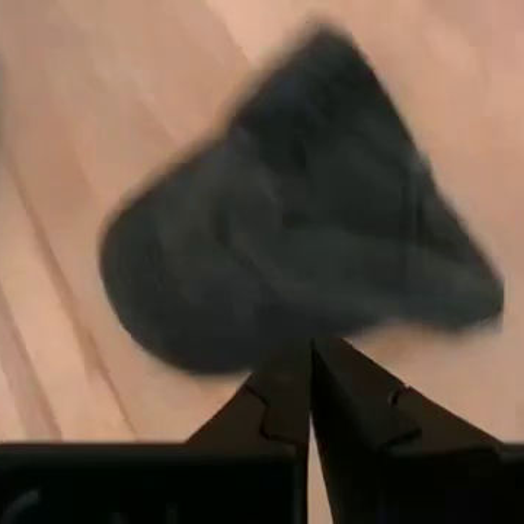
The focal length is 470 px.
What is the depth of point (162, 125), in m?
0.330
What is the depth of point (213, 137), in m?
0.315
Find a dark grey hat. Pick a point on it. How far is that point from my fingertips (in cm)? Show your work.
Where the fingertips would meet: at (306, 346), depth ≈ 10.9 cm
Dark grey hat: at (293, 240), depth ≈ 27.2 cm
Forward = object depth - fingertip depth = 27.2 - 10.9 = 16.3 cm
Right of the fingertips ≈ 0.8 cm
Down from the fingertips ≈ -3.3 cm
Straight-line distance = √(forward² + right² + down²) = √(16.3² + 0.8² + (-3.3)²) = 16.6 cm
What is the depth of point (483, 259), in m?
0.254
